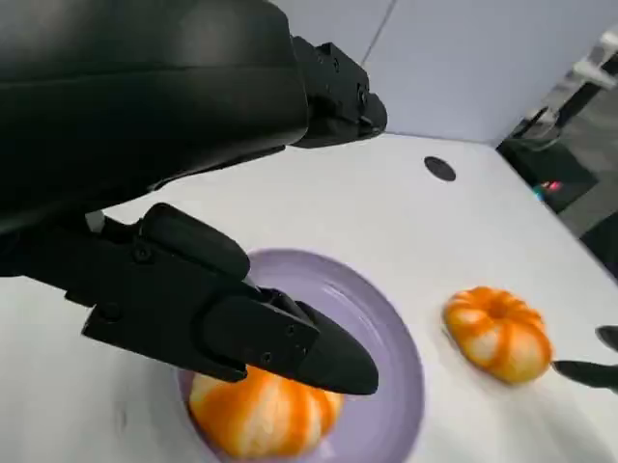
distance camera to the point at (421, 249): 435 millimeters
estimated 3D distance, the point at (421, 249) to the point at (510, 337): 136 millimeters
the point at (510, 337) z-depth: 332 millimeters
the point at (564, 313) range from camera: 443 millimeters
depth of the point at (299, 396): 241 millimeters
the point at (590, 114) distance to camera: 2006 millimeters
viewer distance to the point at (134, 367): 265 millimeters
